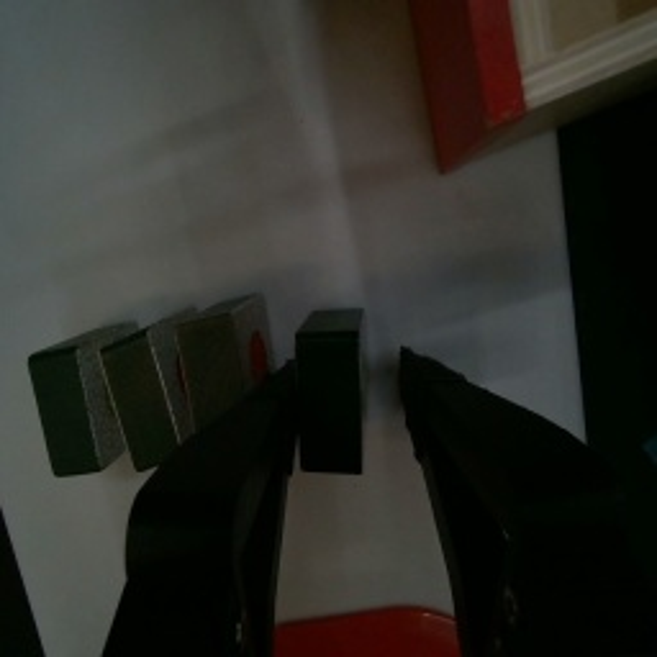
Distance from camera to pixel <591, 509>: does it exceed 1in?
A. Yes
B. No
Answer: A. Yes
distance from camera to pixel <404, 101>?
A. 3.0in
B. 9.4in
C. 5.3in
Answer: C. 5.3in
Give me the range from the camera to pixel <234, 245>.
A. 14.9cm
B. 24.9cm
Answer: A. 14.9cm
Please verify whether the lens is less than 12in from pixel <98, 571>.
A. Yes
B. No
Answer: A. Yes
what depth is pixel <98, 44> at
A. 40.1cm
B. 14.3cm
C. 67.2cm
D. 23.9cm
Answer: B. 14.3cm
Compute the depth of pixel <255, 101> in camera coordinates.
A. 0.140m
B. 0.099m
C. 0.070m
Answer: A. 0.140m
